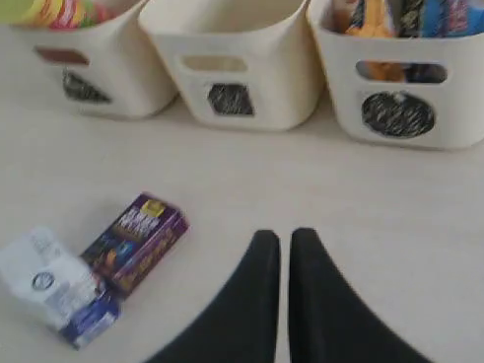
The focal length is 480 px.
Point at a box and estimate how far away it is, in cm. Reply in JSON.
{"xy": [133, 245], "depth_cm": 43.2}
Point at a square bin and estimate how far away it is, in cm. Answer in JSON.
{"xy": [225, 23], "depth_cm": 65.6}
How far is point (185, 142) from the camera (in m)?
0.57
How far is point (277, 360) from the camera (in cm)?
36.5
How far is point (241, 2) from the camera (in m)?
0.67
